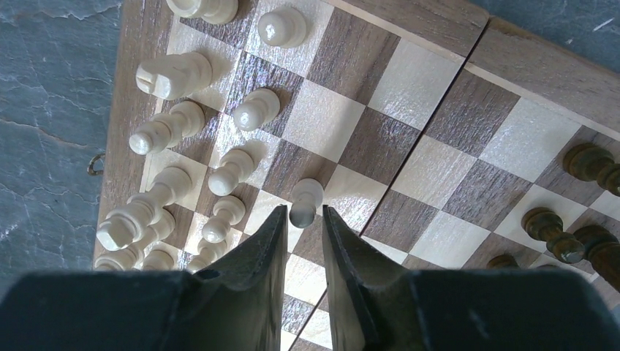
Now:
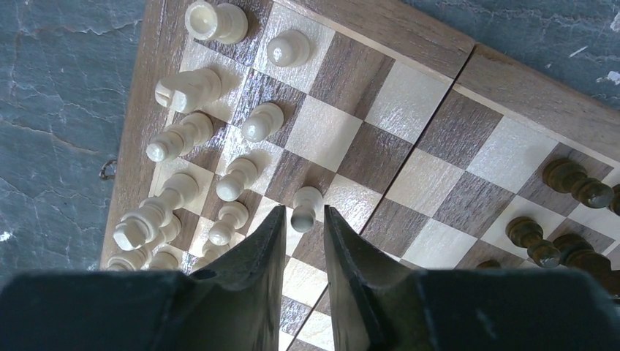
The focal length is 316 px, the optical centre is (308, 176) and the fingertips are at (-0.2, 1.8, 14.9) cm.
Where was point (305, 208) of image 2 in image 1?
[304, 202]
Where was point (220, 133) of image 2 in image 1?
[212, 123]
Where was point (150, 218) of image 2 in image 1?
[137, 215]
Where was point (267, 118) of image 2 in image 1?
[261, 104]
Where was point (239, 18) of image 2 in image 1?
out of view
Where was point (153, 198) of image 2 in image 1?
[142, 194]
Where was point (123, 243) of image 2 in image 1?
[107, 243]
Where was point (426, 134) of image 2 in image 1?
[435, 120]
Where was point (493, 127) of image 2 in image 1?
[508, 110]
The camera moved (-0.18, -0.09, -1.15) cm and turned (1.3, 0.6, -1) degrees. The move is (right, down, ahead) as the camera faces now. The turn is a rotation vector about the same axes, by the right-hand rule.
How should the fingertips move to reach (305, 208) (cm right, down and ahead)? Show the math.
In image 1: (304, 202)
Lens distortion: small
With the camera's turn undone = (304, 202) rotated by (-1.3, -0.6, 1) degrees = (300, 209)
Shift in x = 300 - 305 = -5 px, too small to triangulate
Depth by eye: about 15.1 cm
Right of the camera = (x - centre x) * depth / focal length = (305 - 308) * 15.1 / 316 = -0.1 cm
Down from the camera = (y - centre y) * depth / focal length = (208 - 176) * 15.1 / 316 = 1.5 cm
From the fingertips = (right, down, depth) - fingertips = (-0.1, 1.5, 15.1) - (-0.2, 1.8, 14.9) = (0.1, -0.3, 0.2) cm
Between the fingers? yes
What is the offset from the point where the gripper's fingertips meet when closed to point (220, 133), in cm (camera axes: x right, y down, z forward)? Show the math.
In image 1: (212, 123)
Lens distortion: small
With the camera's turn undone = (212, 123) rotated by (-1.3, -0.6, 1) degrees = (210, 128)
Shift in x = 210 - 220 = -10 px
Pixels from centre = 210 - 308 = -98 px
Depth = (focal length * move right - pixels from centre * move ahead) / shift = (316 * (-0.18) - (-98) * (-1.15)) / (-10) = (-56.88 - 112.7) / (-10) = -169.58 / (-10) = 17.0 cm
Right of the camera = (x - centre x) * depth / focal length = (220 - 308) * 17.0 / 316 = -4.7 cm
Down from the camera = (y - centre y) * depth / focal length = (133 - 176) * 17.0 / 316 = -2.3 cm
From the fingertips = (right, down, depth) - fingertips = (-4.7, -2.3, 17.0) - (-0.2, 1.8, 14.9) = (-4.5, -4.1, 2.1) cm
Between the fingers? no
